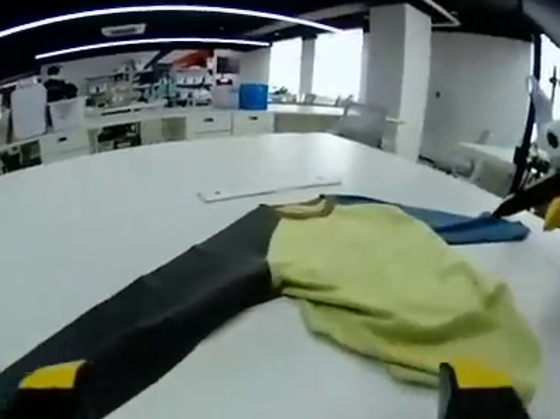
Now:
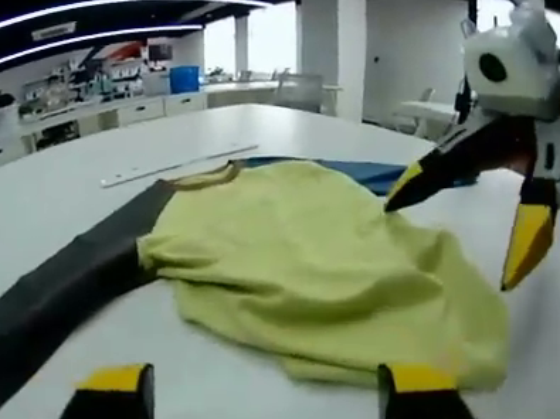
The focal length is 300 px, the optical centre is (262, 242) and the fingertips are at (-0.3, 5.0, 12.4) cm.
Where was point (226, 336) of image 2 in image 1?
[348, 347]
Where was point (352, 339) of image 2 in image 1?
[438, 355]
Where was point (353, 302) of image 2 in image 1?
[441, 329]
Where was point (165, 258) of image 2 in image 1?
[293, 280]
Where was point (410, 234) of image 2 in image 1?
[478, 282]
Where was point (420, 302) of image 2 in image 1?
[483, 333]
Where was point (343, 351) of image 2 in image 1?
[433, 364]
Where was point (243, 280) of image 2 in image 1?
[364, 306]
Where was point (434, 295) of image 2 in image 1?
[492, 329]
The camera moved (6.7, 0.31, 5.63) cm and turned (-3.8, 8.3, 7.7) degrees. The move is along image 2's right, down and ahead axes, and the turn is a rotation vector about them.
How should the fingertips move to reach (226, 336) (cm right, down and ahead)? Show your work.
Same point in image 1: (348, 347)
Lens distortion: too large to triangulate
Estimated depth: about 17.5 cm
Right of the camera: about -2.2 cm
Down from the camera: about 5.7 cm
From the fingertips = (right, down, depth) - fingertips = (-2.2, 5.7, 17.5) - (-0.3, 5.0, 12.4) = (-1.9, 0.7, 5.1) cm
Would the fingertips close on that exact spot? no
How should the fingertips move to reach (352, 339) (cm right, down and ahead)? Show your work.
Same point in image 1: (438, 355)
Lens distortion: too large to triangulate
Estimated depth: about 16.4 cm
Right of the camera: about 5.3 cm
Down from the camera: about 5.7 cm
From the fingertips = (right, down, depth) - fingertips = (5.3, 5.7, 16.4) - (-0.3, 5.0, 12.4) = (5.6, 0.7, 4.0) cm
Would the fingertips close on that exact spot? no
